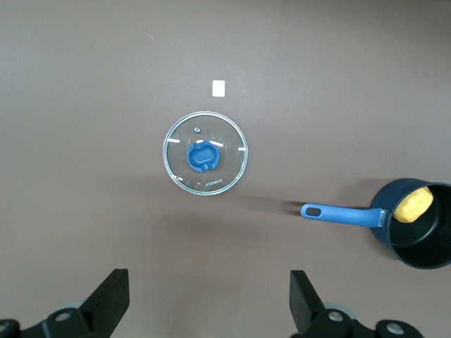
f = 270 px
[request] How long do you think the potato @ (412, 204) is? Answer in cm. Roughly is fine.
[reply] I make the potato @ (412, 204) about 8 centimeters.
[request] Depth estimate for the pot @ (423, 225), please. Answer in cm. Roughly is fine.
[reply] Around 58 centimeters.
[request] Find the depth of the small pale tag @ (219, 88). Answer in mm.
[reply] 539 millimeters.
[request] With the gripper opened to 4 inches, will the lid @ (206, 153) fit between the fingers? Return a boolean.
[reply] False
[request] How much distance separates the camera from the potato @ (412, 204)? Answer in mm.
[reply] Depth: 527 millimeters.
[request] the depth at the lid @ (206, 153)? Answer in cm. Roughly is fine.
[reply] About 52 centimeters.
